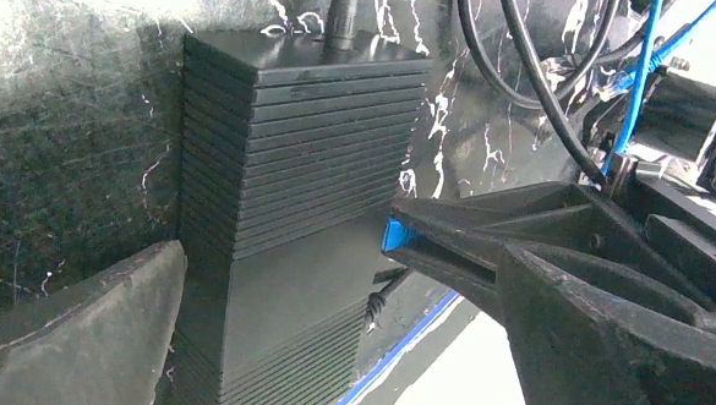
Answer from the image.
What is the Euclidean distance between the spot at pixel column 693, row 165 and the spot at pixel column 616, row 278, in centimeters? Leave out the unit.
31.5
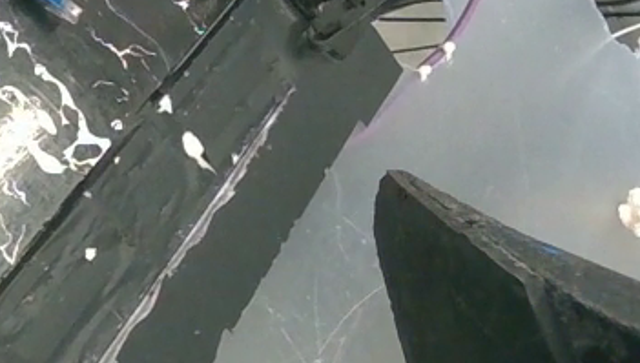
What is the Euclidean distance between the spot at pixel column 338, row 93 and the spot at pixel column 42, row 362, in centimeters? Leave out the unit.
26.6
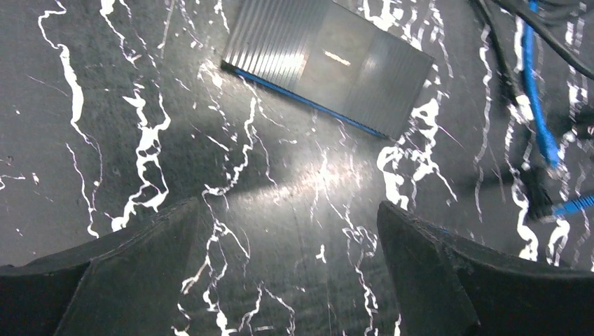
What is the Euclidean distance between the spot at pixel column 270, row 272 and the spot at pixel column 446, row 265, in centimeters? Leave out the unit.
18.9
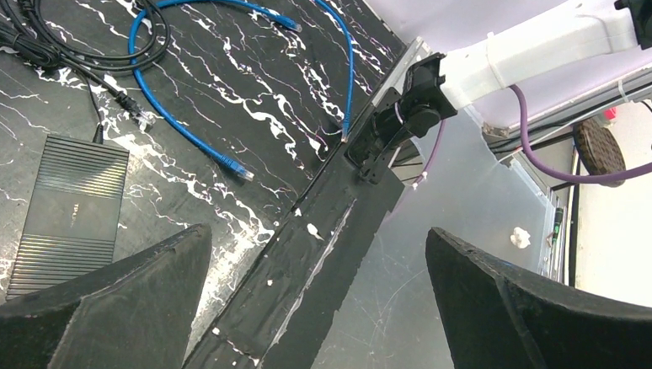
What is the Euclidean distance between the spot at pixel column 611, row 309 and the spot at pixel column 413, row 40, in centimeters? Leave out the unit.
78.3
